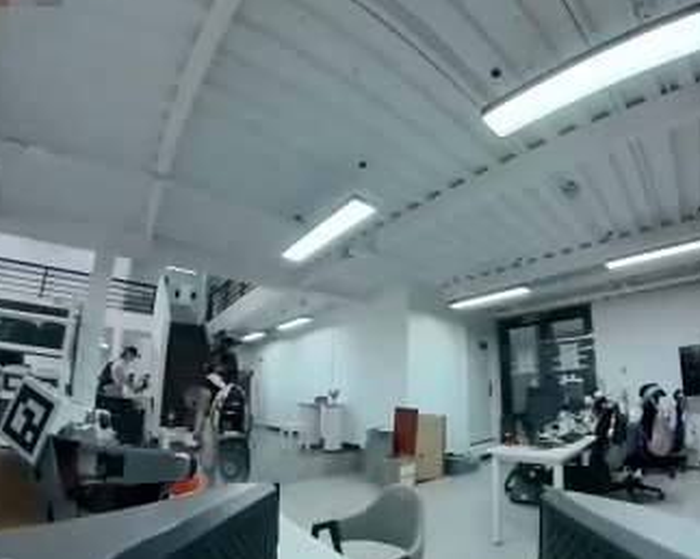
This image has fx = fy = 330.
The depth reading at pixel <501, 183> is 2.29 meters.
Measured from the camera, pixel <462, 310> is 5.31 meters away.
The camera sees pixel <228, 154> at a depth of 2.47 meters.
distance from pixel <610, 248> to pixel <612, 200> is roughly 0.99 meters
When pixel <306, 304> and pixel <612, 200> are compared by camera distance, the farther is pixel <306, 304>.
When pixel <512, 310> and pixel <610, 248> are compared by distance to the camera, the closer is pixel <610, 248>.
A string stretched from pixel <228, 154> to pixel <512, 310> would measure 4.91 meters.
